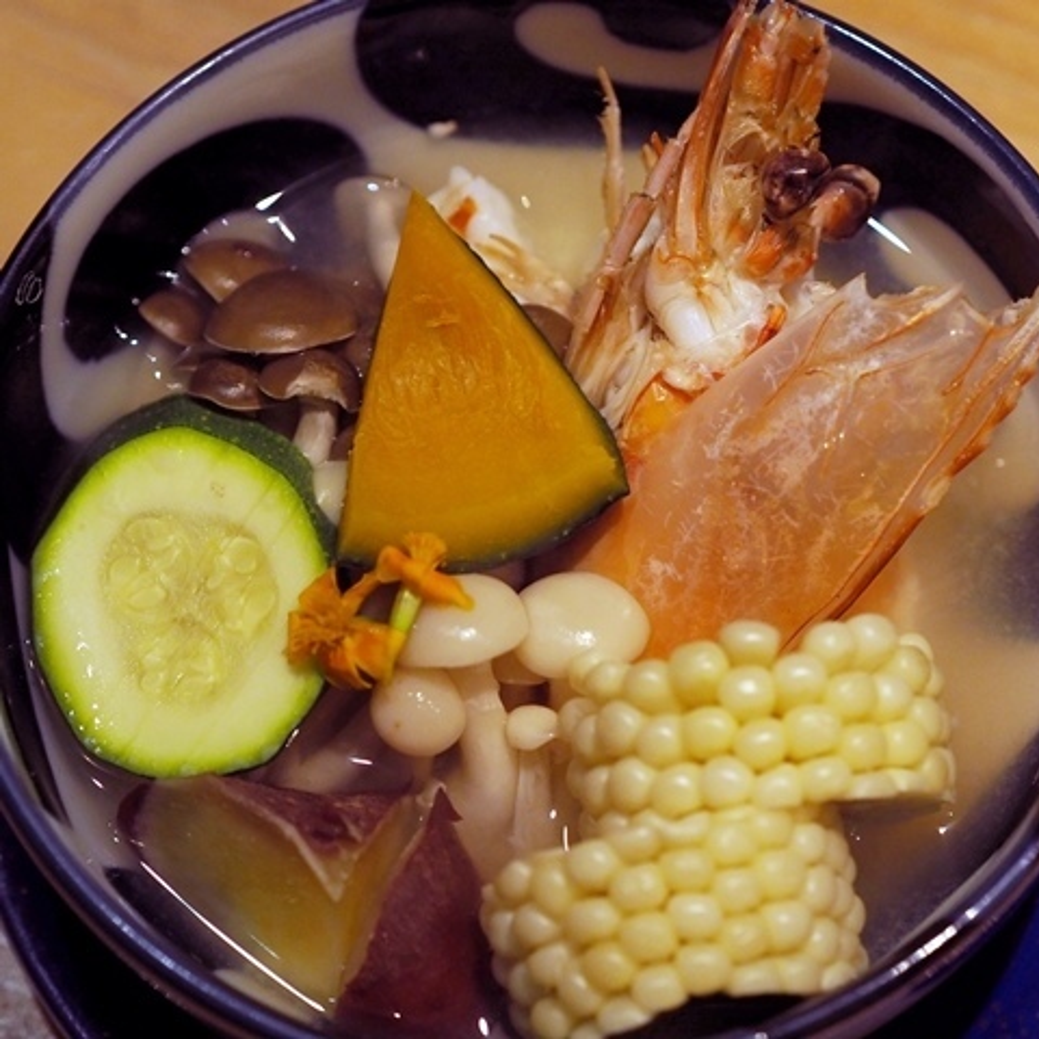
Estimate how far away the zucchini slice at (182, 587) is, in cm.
47.3
